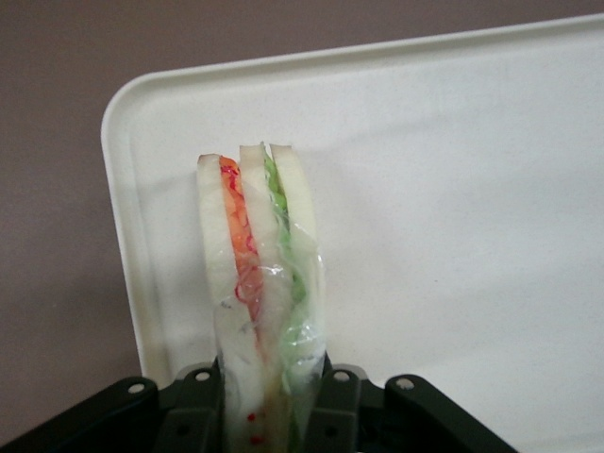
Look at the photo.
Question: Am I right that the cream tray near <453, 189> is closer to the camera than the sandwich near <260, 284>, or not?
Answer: nope

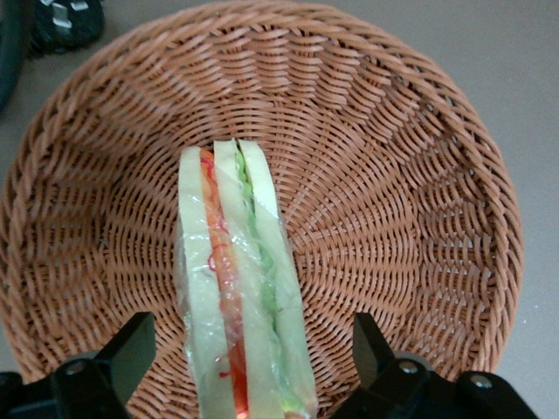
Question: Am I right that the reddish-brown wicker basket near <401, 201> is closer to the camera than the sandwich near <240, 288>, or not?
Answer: nope

